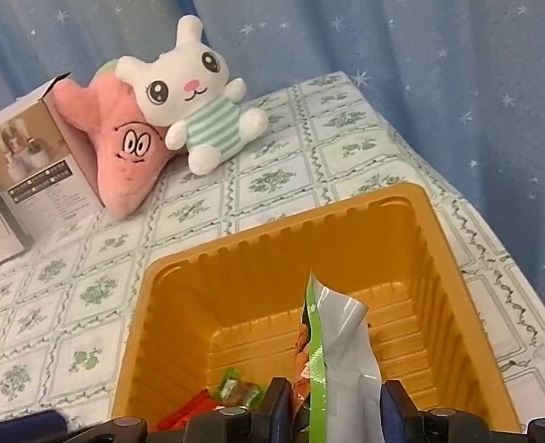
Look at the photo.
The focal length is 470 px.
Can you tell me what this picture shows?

A gripper holds a shiny silver and green packet over an orange plastic bin, with two plush toys sitting behind it on a patterned cloth.

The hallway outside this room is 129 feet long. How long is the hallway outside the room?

The hallway is 129 feet long.

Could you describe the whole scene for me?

An orange plastic bin sits on a pale cloth with a green leafy pattern, and a dark gripper at the bottom edge is holding a shiny packet over it. A few red and green wrapped items lie in the bin. Behind it are a white plush with a striped body, a pink plush with a face and a cardboard box, in front of a blue curtain with star shapes.

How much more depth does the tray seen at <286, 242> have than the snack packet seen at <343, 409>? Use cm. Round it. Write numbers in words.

Twenty-two centimetres.

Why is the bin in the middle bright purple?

The bin isn't purple; it's orange.

